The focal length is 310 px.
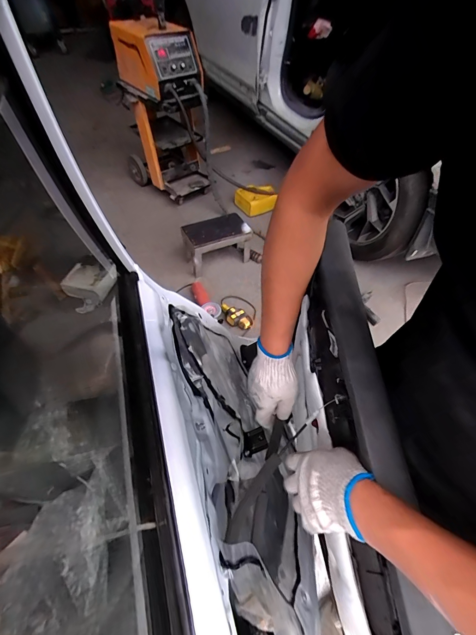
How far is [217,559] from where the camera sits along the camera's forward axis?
43.0 centimetres

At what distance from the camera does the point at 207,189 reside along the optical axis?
2132 mm

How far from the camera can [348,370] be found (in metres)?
0.379

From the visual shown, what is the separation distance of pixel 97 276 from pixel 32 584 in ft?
4.984

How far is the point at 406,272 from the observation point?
1.652 metres

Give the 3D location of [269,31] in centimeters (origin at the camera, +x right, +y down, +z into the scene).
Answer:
(19.0, -172.2, 187.3)

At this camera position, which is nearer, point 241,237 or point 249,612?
point 249,612

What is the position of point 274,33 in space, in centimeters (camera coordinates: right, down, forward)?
(22.0, -170.6, 186.7)

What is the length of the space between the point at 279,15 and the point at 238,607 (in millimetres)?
2581

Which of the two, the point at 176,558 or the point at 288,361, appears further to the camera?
the point at 288,361

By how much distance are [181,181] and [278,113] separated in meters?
0.879

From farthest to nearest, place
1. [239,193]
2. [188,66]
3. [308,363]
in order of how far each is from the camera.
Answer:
[239,193] → [188,66] → [308,363]

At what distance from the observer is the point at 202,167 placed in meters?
2.076

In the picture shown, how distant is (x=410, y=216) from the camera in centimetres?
138.1

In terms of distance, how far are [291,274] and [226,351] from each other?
0.489 meters

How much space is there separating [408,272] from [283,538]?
1469 mm

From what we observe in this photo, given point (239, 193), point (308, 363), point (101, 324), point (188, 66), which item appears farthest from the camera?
point (239, 193)

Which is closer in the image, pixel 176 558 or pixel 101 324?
pixel 176 558

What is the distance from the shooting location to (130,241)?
163.2 centimetres

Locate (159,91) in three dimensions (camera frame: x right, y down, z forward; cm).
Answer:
(-40.6, -117.5, 161.4)

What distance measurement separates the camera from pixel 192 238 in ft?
4.982

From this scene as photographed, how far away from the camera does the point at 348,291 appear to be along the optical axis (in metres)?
0.411

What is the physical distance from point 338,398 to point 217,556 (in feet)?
0.920
